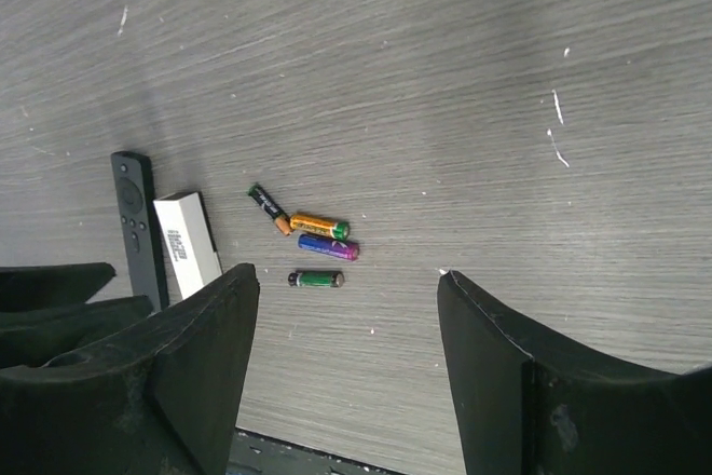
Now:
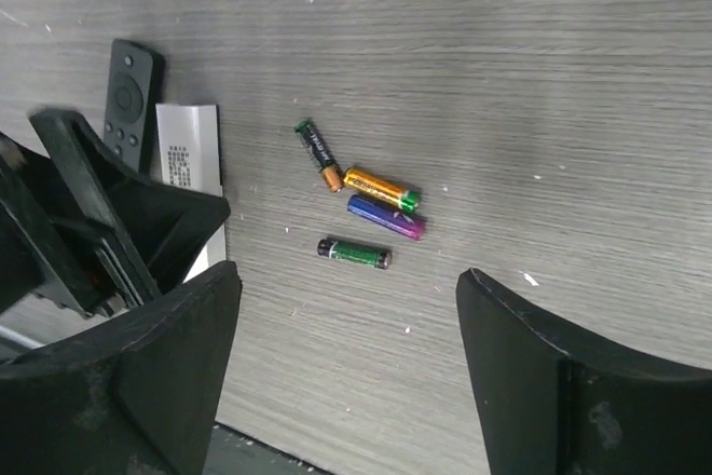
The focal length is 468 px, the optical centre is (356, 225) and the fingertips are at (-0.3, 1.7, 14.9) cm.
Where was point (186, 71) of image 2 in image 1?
[166, 165]
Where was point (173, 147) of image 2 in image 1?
[169, 230]
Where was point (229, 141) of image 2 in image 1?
[209, 211]
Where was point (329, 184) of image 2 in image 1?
[281, 230]
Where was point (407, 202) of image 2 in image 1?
[337, 232]
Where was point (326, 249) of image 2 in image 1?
[294, 281]
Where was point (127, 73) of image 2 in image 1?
[125, 177]
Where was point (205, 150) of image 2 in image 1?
[192, 223]
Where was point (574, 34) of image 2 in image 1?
[413, 81]
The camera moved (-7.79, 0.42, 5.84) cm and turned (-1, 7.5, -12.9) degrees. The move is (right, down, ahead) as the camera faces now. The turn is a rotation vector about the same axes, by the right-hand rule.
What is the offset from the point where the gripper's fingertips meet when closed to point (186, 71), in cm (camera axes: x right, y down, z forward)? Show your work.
Match in image 1: (166, 165)
Lens distortion: small
Without the rotation = (166, 165) rotated by (1, -7.5, 12.9) degrees = (111, 102)
Parallax in x = 111 - 186 = -75 px
Pixels from centre = 111 - 356 = -245 px
Depth = (focal length * move right - pixels from centre * move ahead) / parallax = (468 * (-7.79) - (-245) * 5.84) / (-75) = (-3645.72 - (-1430.8)) / (-75) = -2214.92 / (-75) = 29.5 cm
Right of the camera ≈ -10.9 cm
Down from the camera ≈ -9.8 cm
Offset = (right, down, depth) - fingertips = (-10.9, -9.8, 29.5) - (-0.3, 1.7, 14.9) = (-10.6, -11.5, 14.6) cm
Between the fingers? no
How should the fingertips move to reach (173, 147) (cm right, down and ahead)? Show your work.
Match in image 1: (169, 230)
Lens distortion: small
Without the rotation = (169, 230) rotated by (1, -7.5, 12.9) degrees = (99, 170)
Parallax in x = 99 - 173 = -74 px
Pixels from centre = 99 - 356 = -257 px
Depth = (focal length * move right - pixels from centre * move ahead) / parallax = (468 * (-7.79) - (-257) * 5.84) / (-74) = (-3645.72 - (-1500.88)) / (-74) = -2144.84 / (-74) = 29.0 cm
Right of the camera = (x - centre x) * depth / focal length = (173 - 356) * 29.0 / 468 = -11.3 cm
Down from the camera = (y - centre y) * depth / focal length = (147 - 225) * 29.0 / 468 = -4.8 cm
Offset = (right, down, depth) - fingertips = (-11.3, -4.8, 29.0) - (-0.3, 1.7, 14.9) = (-11.0, -6.5, 14.1) cm
Between the fingers? no
